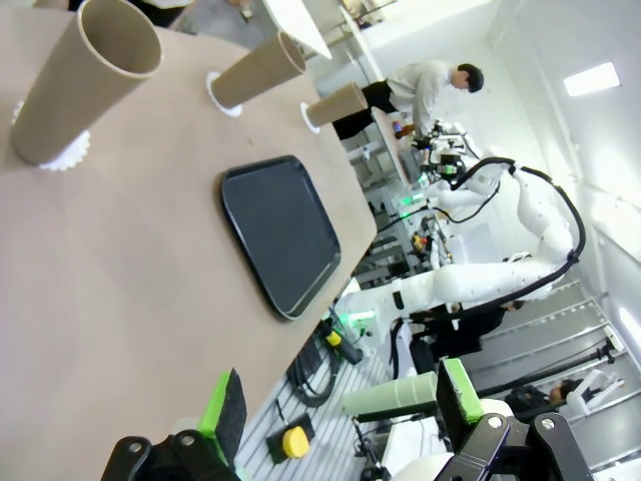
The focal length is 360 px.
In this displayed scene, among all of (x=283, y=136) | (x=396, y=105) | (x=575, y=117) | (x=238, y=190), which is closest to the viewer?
(x=238, y=190)

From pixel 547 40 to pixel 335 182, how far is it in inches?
146.13

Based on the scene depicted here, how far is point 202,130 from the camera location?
21.18 inches

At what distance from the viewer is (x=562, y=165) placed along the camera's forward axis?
3888 millimetres

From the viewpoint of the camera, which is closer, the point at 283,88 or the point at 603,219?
the point at 283,88

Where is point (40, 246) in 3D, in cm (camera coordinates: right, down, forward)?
(-25.2, -0.1, 26.3)

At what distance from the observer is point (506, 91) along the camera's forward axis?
176.42 inches

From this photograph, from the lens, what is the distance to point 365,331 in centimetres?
110.2

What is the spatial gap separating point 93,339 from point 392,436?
969 mm

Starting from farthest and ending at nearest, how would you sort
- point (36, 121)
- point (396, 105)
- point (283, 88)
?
1. point (396, 105)
2. point (283, 88)
3. point (36, 121)

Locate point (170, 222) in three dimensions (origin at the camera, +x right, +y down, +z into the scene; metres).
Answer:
(-0.183, -0.029, 0.425)

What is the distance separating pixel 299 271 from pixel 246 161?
219 millimetres

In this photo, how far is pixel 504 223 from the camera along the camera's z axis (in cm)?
454.7

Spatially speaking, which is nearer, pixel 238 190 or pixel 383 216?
pixel 238 190

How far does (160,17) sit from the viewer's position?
0.664 m

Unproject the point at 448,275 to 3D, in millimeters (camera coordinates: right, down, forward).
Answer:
(359, 79, 976)

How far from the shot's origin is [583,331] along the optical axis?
3310 mm

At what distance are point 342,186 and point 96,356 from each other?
2.769ft

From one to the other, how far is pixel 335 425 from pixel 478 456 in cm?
88.0

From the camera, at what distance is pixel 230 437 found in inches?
4.33

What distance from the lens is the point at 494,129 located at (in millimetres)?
4731

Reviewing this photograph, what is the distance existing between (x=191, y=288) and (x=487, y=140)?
536.5 cm

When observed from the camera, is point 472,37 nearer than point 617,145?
No
